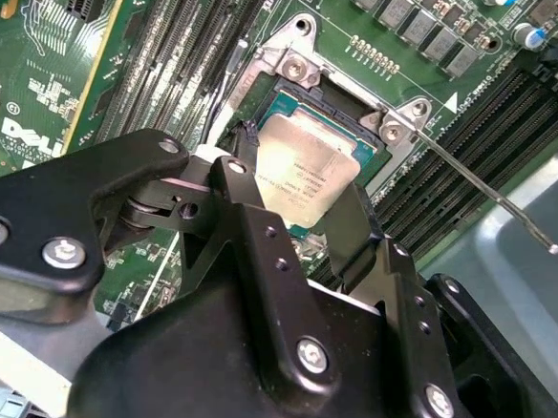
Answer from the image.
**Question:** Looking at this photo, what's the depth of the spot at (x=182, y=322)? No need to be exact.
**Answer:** Close to 7 centimeters.

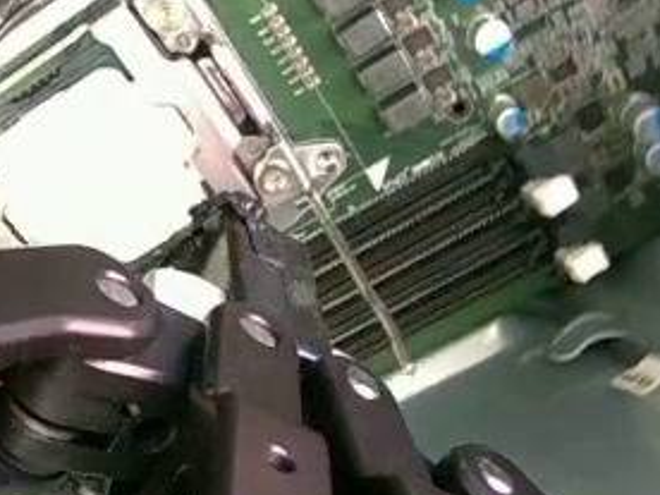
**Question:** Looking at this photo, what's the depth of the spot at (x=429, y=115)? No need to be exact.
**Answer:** Close to 23 centimeters.

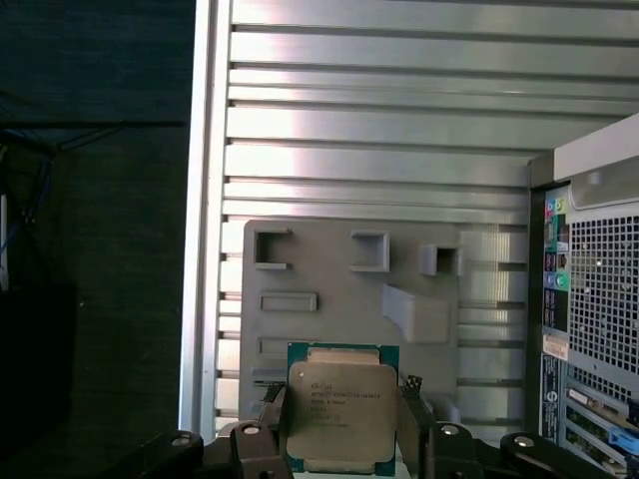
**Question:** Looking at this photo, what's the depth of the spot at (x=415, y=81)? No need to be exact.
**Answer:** Close to 41 centimeters.

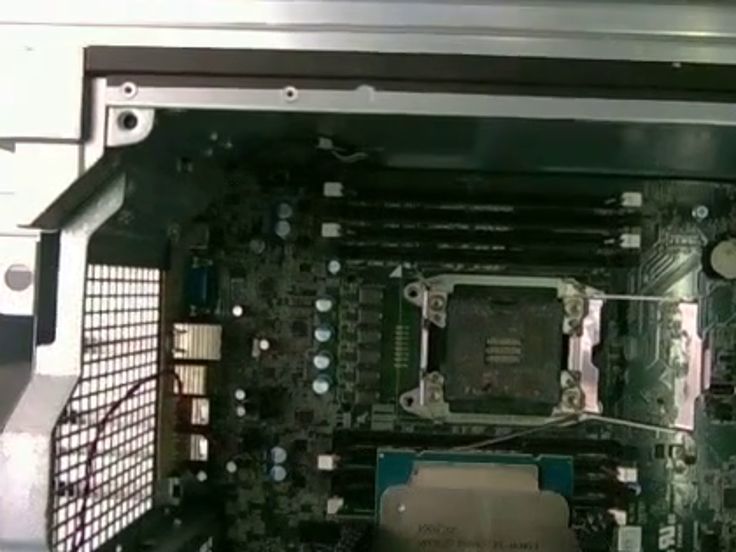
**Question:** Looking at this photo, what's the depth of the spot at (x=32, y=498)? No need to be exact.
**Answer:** Close to 22 centimeters.

